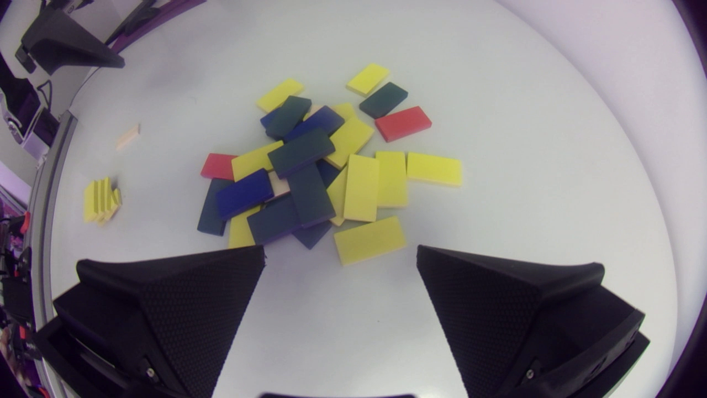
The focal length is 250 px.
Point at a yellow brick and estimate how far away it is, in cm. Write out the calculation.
Pixel: (368, 240)
Edges: (337, 250), (402, 230)
Apparent span = √((402 − 337)² + (250 − 230)²) = 68 px
Physical span ≈ 4.2 cm
Distance = focal length × physical span / apparent span = 250 × 4.2 / 68 = 15.4 cm
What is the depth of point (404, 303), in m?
0.139
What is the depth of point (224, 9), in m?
0.346
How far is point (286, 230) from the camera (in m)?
0.151
